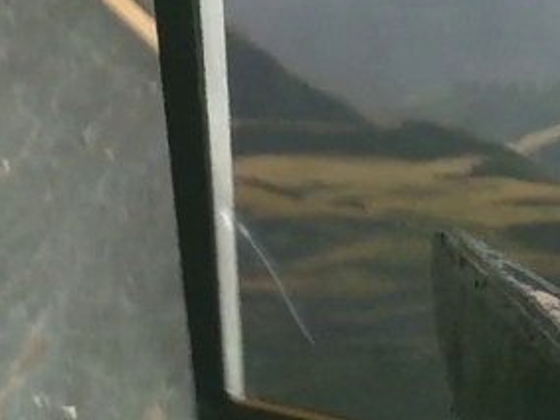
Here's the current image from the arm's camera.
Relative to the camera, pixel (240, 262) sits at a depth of 0.458 m.
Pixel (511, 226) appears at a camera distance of 0.404 m.
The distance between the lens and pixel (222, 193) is 0.434 m.
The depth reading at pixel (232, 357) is 0.501 m.
